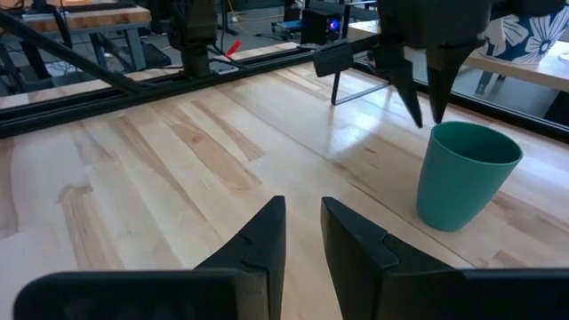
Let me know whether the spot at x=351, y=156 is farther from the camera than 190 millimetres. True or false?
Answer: True
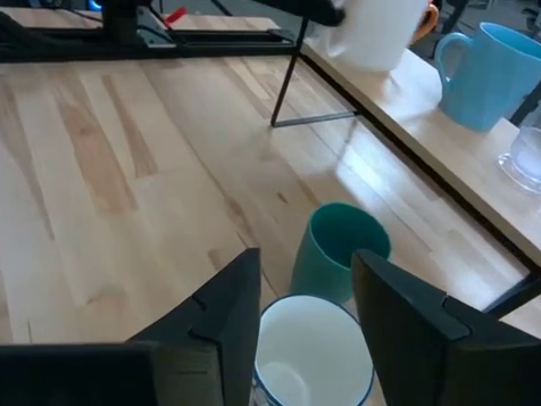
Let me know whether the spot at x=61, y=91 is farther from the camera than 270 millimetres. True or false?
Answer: True
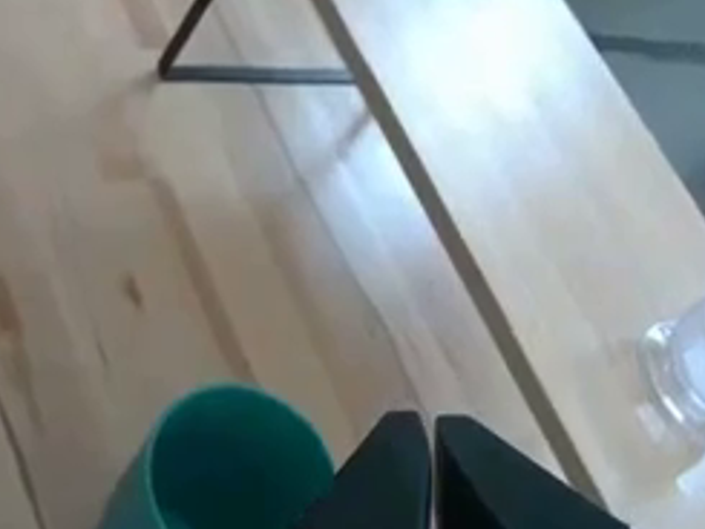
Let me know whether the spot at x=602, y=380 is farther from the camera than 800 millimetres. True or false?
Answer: False
